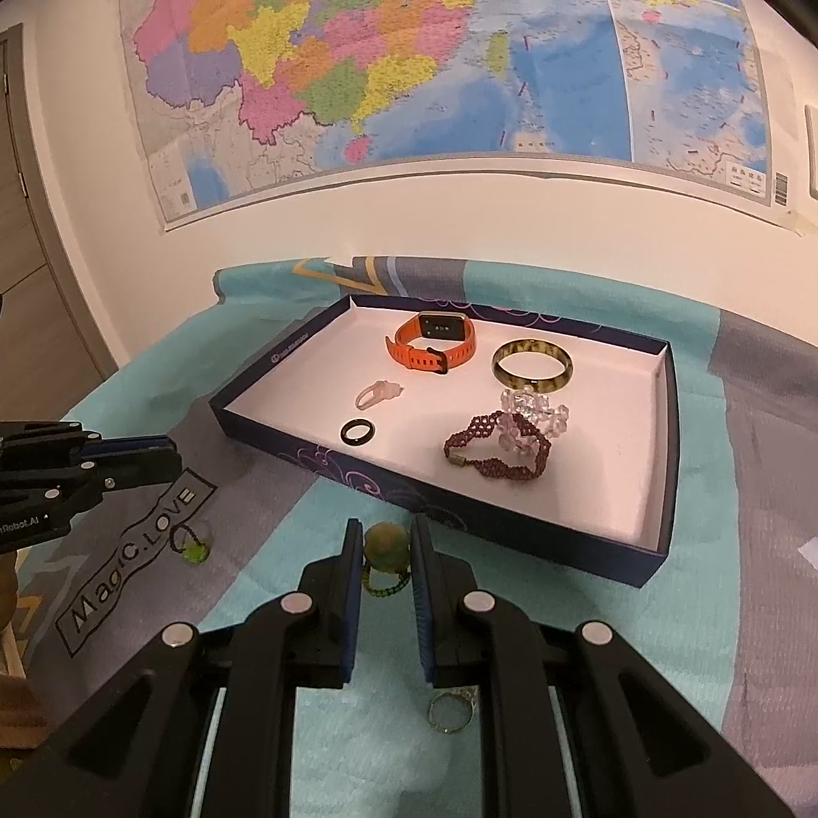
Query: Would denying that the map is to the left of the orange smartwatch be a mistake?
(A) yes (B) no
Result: (A)
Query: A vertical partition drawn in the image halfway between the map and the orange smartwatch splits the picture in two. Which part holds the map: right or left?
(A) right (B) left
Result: (B)
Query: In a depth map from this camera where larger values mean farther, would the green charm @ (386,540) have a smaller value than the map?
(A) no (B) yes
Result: (B)
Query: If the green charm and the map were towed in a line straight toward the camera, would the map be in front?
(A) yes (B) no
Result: (B)
